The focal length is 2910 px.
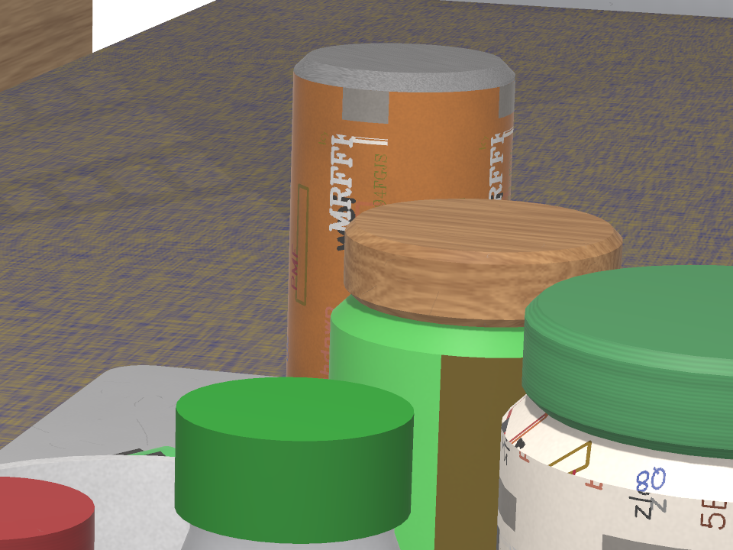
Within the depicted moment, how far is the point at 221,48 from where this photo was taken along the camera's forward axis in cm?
169.8

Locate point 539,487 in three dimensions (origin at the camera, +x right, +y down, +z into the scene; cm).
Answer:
(2.6, 3.2, 43.8)

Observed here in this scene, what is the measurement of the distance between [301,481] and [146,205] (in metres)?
0.902

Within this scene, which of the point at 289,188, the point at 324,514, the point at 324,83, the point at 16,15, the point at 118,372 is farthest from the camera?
the point at 16,15

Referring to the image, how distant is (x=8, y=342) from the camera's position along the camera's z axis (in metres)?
1.013

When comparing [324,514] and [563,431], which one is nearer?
[324,514]

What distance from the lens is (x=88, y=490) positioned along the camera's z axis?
0.526 meters

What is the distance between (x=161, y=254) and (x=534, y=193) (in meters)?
0.214

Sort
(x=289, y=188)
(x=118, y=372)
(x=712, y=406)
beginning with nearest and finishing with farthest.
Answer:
(x=712, y=406) < (x=118, y=372) < (x=289, y=188)

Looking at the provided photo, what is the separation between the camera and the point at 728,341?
1.416 ft

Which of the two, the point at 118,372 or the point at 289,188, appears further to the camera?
the point at 289,188

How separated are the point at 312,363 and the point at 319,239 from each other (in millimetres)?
38

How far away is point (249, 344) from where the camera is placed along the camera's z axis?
3.349 ft

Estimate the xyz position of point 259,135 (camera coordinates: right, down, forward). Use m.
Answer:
(-0.052, -0.068, 1.423)

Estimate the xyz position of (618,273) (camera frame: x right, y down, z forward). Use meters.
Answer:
(0.041, 0.000, 0.473)

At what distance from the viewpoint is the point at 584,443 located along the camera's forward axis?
0.434m

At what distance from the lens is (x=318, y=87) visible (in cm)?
84.6

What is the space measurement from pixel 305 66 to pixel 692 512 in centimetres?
45.0

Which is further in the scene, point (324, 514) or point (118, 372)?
point (118, 372)

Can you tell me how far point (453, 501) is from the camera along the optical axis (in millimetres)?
572

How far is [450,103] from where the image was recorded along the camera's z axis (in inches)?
32.99

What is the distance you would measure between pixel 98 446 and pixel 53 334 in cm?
14.3

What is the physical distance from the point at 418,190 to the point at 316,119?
3.7 centimetres
